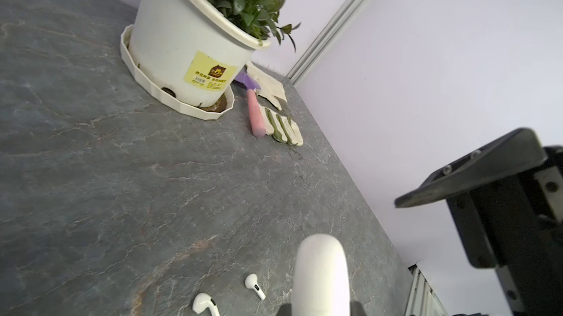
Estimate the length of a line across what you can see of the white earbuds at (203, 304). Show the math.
Actual span ≈ 2.7 cm
Edges: (194, 299), (219, 313)
Span in pixels = √((219 − 194)² + (313 − 299)²) = 29 px
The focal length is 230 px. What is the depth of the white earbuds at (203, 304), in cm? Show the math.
Distance from the camera = focal length × actual span / span in pixels = 230 × 2.7 / 29 = 21.4 cm
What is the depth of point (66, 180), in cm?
20.2
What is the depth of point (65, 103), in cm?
23.4
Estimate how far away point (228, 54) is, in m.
0.31
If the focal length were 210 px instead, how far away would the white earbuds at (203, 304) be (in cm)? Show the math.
Distance from the camera = focal length × actual span / span in pixels = 210 × 2.7 / 29 = 19.6 cm
